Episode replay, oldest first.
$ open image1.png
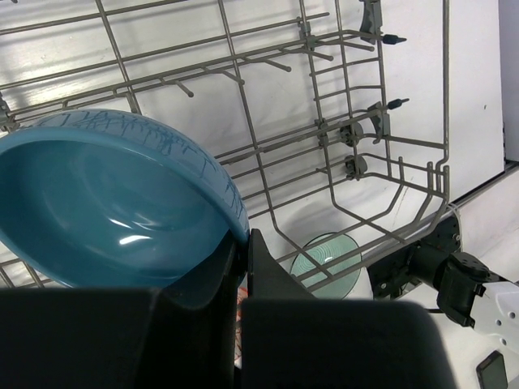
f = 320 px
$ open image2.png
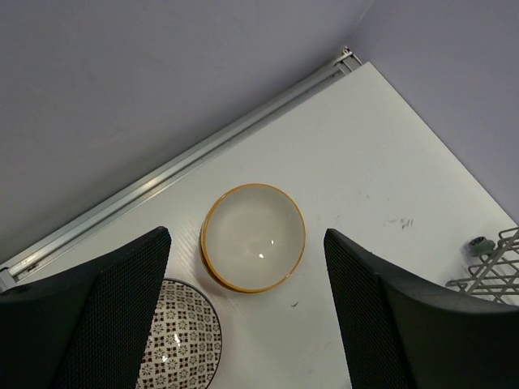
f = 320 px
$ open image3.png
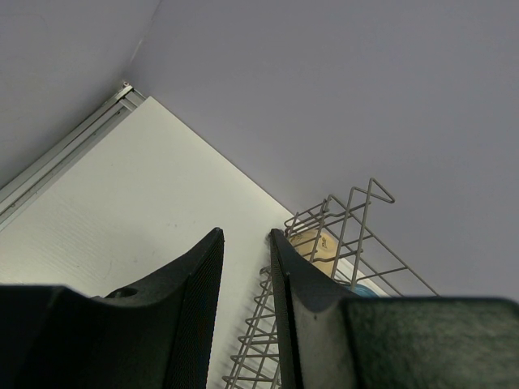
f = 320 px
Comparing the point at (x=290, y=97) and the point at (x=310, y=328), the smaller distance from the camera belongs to the point at (x=310, y=328).
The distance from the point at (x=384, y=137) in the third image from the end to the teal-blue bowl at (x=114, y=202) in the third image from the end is 31.9 cm.
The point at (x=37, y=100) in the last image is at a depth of 35.2 cm.
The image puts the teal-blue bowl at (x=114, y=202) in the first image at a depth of 17.1 cm.
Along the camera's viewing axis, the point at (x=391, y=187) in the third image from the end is 49.5 cm out.
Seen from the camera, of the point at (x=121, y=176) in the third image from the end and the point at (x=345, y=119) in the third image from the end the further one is the point at (x=345, y=119) in the third image from the end.
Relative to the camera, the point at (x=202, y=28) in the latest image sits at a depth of 49.6 cm.
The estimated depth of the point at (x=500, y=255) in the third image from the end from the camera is 64.8 cm.
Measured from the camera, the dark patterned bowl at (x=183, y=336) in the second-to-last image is 31.7 cm away.
